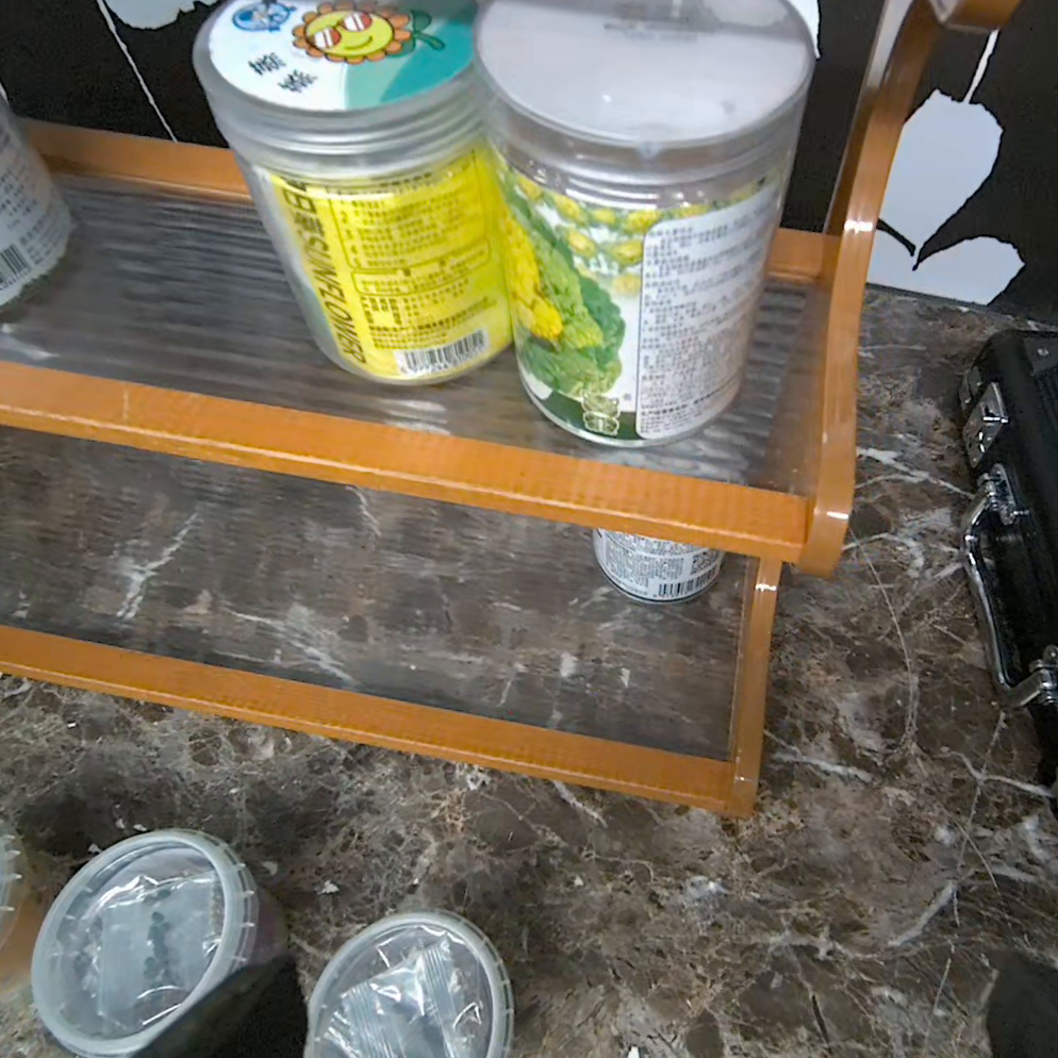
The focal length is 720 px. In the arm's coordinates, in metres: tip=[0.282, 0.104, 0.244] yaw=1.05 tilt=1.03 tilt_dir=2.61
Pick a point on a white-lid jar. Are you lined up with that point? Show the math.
White-lid jar: at (330, 58)
Going straight down, the gripper lands at: (630, 1044)
Error right in the image ≈ -0.085 m
Error up in the image ≈ 0.204 m
Image right, in the arm's axes = (cos(yaw), sin(yaw)) = (cos(1.05), sin(1.05)) = (0.498, 0.867)
Image up, in the arm's axes = (-sin(yaw), cos(yaw)) = (-0.867, 0.498)
Move = error right × image right + error up × image up = -0.085 × (0.498, 0.867) + 0.204 × (-0.867, 0.498) = (-0.219, 0.028) m
Goal = tip + move = (0.282, 0.104) + (-0.219, 0.028) = (0.063, 0.132) m
Length of the move = √((-0.219)² + 0.028²) = 0.221 m
Lined up (within 0.02 m)? 0.221 ≥ 0.02, so no
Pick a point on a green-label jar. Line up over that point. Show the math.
Green-label jar: at (642, 53)
Going straight down, the gripper lands at: (630, 1044)
Error right in the image ≈ -0.001 m
Error up in the image ≈ 0.185 m
Image right, in the arm's axes = (cos(yaw), sin(yaw)) = (cos(1.05), sin(1.05)) = (0.498, 0.867)
Image up, in the arm's axes = (-sin(yaw), cos(yaw)) = (-0.867, 0.498)
Move = error right × image right + error up × image up = -0.001 × (0.498, 0.867) + 0.185 × (-0.867, 0.498) = (-0.161, 0.091) m
Goal = tip + move = (0.282, 0.104) + (-0.161, 0.091) = (0.121, 0.195) m
Length of the move = √((-0.161)² + 0.091²) = 0.185 m
Lined up to begin with (within 0.02 m)? 0.185 ≥ 0.02, so no
